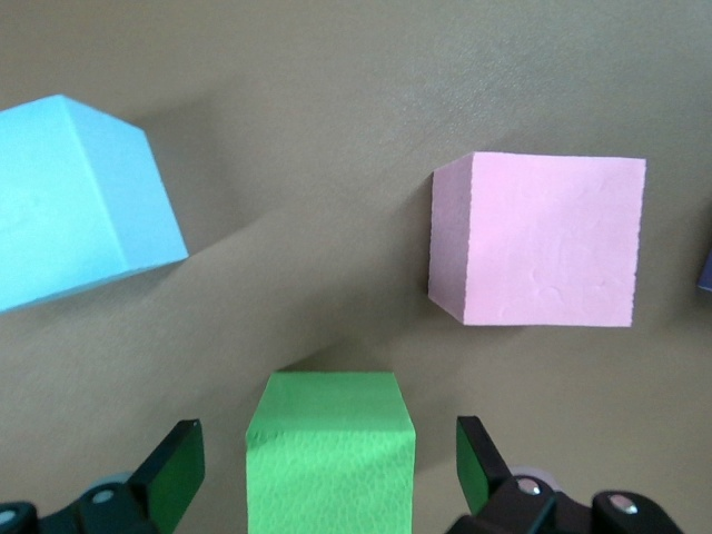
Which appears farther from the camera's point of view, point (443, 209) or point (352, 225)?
point (352, 225)

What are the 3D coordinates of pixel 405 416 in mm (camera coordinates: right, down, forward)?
(18, 56, 163)

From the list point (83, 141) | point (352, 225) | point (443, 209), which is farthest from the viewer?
point (352, 225)

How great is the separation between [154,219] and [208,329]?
0.06 meters

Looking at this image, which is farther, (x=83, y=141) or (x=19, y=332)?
(x=19, y=332)

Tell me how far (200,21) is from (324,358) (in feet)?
0.54

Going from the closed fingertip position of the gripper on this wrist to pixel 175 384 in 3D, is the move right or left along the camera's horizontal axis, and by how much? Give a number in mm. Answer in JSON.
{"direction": "left", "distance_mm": 77}

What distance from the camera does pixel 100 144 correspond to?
150 mm

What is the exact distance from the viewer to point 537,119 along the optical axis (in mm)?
201

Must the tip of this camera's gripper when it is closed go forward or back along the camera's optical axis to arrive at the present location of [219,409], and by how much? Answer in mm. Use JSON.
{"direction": "forward", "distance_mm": 45}

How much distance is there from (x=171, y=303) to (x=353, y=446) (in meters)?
0.11

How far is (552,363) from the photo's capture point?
0.21 m

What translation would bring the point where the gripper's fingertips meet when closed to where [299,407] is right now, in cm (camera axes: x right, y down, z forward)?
(-1.2, -0.6, 0.4)

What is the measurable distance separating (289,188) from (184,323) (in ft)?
0.27

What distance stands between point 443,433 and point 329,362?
0.07m

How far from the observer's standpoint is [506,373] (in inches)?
8.40

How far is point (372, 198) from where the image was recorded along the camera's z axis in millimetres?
201

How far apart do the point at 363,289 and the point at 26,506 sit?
0.460ft

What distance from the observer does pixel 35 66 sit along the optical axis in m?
0.19

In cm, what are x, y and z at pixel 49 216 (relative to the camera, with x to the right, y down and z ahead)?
(-10.0, -1.7, 13.8)

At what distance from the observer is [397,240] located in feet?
0.67

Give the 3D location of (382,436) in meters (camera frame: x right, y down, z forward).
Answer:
(0.008, 0.058, 0.149)

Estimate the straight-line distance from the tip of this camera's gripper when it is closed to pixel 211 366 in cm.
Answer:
7.4

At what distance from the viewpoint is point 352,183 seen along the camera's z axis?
200 millimetres

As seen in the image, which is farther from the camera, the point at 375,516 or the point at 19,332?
the point at 19,332

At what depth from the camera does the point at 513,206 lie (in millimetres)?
145

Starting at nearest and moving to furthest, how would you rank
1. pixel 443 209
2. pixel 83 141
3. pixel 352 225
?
pixel 83 141 → pixel 443 209 → pixel 352 225
